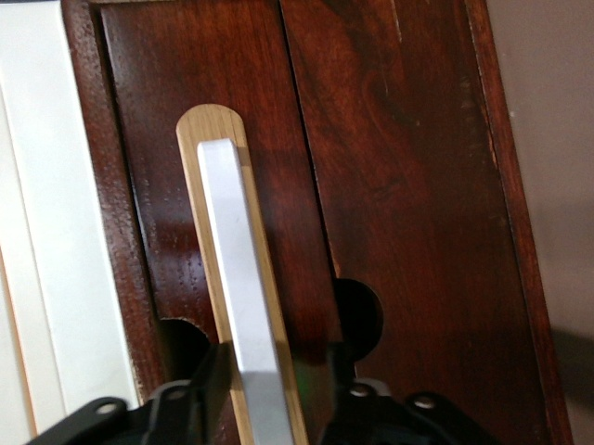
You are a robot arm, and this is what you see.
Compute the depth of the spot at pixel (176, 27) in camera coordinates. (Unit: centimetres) Close to 15.8 centimetres.
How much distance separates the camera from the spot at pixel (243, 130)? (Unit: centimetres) 15.9 centimetres.
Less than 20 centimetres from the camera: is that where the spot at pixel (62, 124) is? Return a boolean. True
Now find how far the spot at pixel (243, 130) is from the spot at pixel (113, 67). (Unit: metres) Roughly 0.061 metres in a straight line.
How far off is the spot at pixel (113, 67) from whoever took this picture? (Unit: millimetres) The spot at pixel (113, 67) sits about 154 millimetres away.
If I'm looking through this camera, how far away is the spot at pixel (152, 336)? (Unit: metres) The spot at pixel (152, 336) sits about 0.153 metres away.
